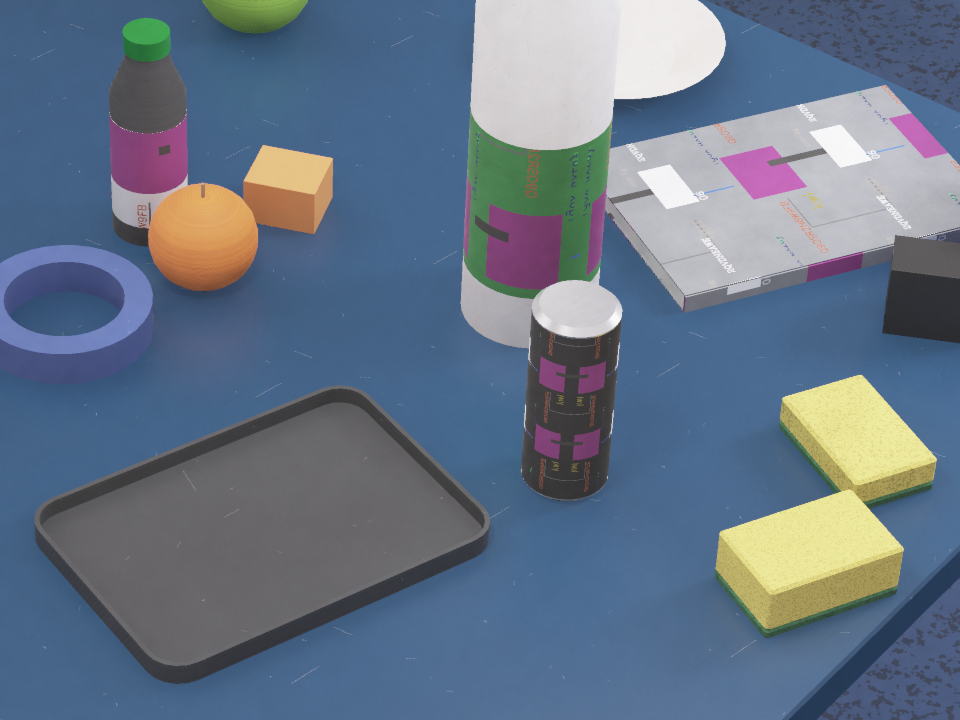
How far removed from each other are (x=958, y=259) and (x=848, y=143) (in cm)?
18.9

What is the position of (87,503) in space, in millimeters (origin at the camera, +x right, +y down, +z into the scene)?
(-234, 86, 2076)

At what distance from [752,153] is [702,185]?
53mm

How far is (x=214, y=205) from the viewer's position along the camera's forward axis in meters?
2.210

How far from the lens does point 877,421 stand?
2.132 m

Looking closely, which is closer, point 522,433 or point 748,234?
point 522,433

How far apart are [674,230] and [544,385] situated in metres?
0.282

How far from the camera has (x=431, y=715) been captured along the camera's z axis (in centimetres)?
195.5

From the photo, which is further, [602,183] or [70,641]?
[602,183]

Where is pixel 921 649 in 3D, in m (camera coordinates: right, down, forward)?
(0.366, 0.240, 2.886)

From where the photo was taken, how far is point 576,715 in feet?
6.430

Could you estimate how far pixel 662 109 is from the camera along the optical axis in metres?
2.425

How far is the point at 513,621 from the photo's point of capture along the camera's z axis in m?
2.017

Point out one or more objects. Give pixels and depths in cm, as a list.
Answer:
- can (570, 389): 204.0 cm
- book (782, 196): 232.9 cm

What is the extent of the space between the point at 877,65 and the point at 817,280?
1.309 m

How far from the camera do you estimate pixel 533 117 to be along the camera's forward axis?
2101mm

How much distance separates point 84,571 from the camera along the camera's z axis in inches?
79.92

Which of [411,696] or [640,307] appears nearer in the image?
[411,696]
